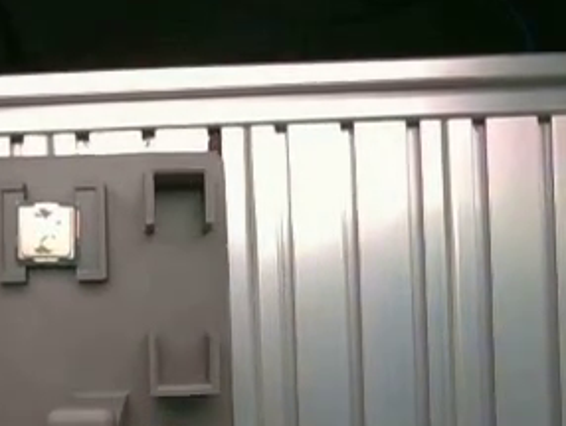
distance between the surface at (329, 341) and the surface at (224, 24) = 39 inches
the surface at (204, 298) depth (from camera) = 18 inches
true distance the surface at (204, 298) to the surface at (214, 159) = 3 inches
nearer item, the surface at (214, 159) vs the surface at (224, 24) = the surface at (214, 159)
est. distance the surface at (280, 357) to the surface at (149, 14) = 39 inches
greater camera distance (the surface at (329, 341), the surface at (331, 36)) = the surface at (331, 36)
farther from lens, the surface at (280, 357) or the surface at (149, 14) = the surface at (149, 14)
